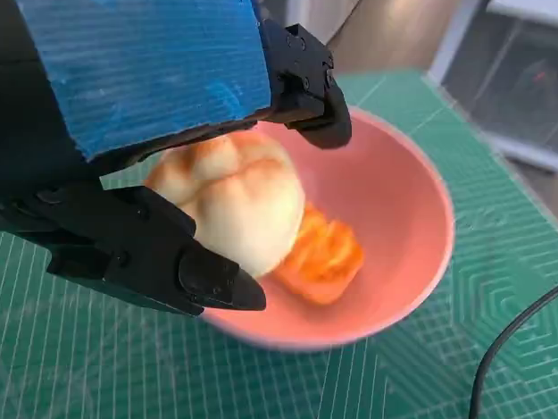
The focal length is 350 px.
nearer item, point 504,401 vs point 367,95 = point 504,401
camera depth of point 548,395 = 0.251 m
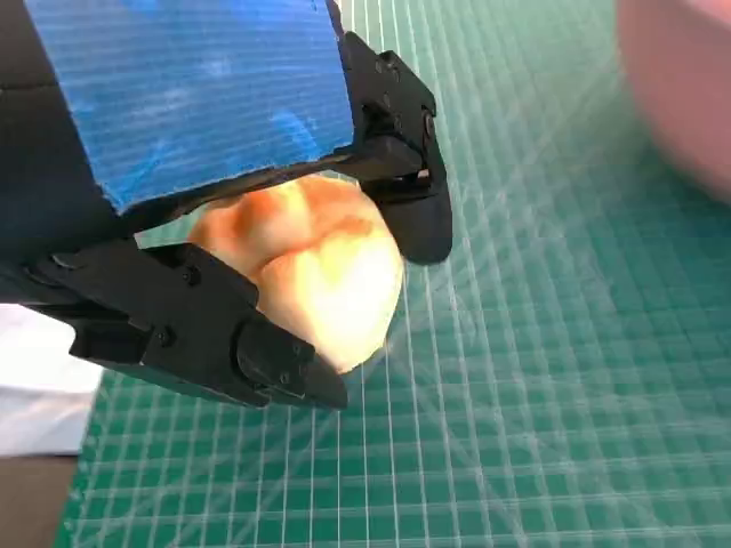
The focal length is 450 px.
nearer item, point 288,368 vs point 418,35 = point 288,368
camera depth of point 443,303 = 0.184 m
